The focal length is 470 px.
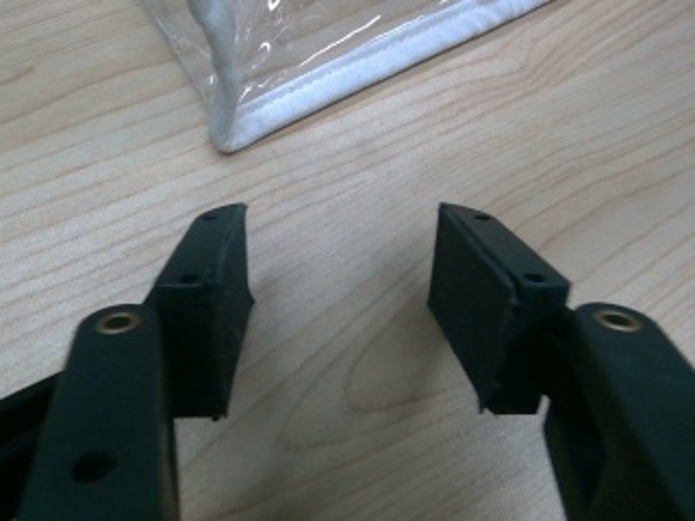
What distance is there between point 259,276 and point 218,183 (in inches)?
1.13

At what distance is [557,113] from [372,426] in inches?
4.03

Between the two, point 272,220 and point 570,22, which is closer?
point 272,220

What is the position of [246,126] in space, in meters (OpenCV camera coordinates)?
(-0.027, -0.035, 0.124)

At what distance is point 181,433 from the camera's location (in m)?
0.092

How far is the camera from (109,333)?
6.5cm

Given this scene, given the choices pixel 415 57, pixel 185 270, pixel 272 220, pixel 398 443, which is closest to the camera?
pixel 185 270

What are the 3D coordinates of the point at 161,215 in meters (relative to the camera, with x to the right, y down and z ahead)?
(-0.046, -0.011, 0.114)

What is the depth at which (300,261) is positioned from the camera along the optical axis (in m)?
0.111

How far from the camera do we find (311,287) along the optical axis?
10.8 centimetres

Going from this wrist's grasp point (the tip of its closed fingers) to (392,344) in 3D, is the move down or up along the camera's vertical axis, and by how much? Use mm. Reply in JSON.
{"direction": "down", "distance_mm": 23}

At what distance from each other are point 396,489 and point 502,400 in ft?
0.094

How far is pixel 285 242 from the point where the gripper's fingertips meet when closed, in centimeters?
1.3

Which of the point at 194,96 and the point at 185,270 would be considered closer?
the point at 185,270

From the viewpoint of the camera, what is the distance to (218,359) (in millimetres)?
74

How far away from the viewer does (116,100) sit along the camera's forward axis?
0.129 meters

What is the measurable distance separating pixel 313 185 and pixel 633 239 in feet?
0.264

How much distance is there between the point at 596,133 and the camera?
0.136 m

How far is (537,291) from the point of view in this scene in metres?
0.072

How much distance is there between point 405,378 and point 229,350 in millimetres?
40

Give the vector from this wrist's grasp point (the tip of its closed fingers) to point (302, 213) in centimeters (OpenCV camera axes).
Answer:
(-0.8, -0.7, 0.9)

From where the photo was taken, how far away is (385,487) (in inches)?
3.58

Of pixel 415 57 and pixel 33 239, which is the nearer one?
pixel 33 239

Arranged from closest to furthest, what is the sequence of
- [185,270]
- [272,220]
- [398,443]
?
1. [185,270]
2. [398,443]
3. [272,220]

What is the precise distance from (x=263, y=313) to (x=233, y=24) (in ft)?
0.205

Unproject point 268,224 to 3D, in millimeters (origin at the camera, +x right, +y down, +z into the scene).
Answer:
(-20, -9, 115)

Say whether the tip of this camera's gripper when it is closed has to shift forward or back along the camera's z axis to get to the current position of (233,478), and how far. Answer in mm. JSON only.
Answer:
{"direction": "back", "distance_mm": 19}
